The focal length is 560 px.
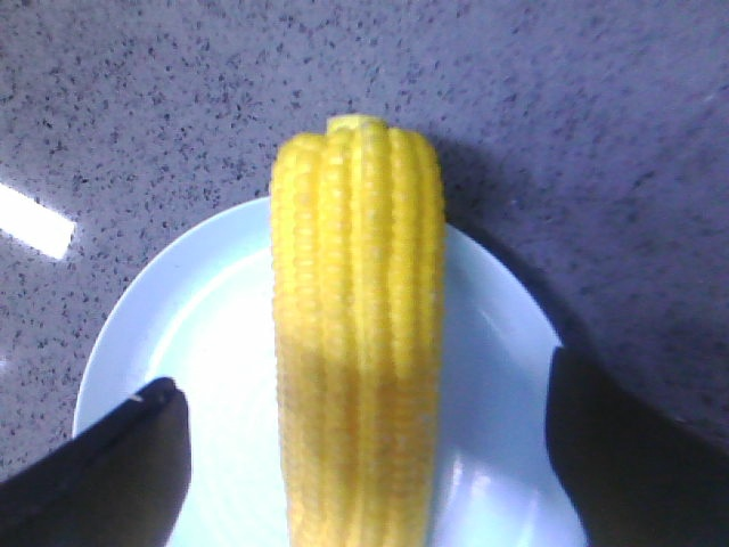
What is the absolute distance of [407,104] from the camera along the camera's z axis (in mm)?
215

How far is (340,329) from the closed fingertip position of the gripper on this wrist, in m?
0.040

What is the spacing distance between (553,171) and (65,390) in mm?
215

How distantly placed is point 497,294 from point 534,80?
0.080 metres

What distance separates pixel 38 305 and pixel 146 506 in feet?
0.608

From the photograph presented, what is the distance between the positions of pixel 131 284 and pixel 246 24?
116 mm

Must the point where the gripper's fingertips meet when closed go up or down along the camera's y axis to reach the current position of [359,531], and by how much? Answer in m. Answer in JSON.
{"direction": "down", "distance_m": 0.047}

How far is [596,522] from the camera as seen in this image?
9.9 cm

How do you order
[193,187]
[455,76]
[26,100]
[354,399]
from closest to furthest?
[354,399] < [455,76] < [193,187] < [26,100]

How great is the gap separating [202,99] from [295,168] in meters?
0.107

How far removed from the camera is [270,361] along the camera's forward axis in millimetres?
215

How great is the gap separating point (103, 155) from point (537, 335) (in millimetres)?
195

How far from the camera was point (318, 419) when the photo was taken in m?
0.160

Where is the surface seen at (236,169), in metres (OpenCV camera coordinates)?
(-0.051, -0.037, 0.230)

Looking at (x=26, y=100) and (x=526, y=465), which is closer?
(x=526, y=465)

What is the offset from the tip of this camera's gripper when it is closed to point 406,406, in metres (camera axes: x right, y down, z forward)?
(0.010, 0.009, 0.042)

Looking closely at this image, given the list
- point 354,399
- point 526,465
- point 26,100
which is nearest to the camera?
point 354,399

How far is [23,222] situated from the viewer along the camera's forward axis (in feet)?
0.834

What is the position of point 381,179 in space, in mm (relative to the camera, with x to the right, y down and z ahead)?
(5, -21, 146)

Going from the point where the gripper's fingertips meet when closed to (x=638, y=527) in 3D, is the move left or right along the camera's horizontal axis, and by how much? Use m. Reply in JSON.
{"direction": "right", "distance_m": 0.039}

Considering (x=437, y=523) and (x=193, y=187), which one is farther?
(x=193, y=187)

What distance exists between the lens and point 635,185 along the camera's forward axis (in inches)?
7.55

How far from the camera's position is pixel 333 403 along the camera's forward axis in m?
0.157

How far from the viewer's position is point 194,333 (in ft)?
0.731

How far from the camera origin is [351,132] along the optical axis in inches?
5.92

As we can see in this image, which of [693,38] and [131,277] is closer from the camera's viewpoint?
[693,38]

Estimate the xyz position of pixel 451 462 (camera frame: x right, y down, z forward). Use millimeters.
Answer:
(32, 70, 197)
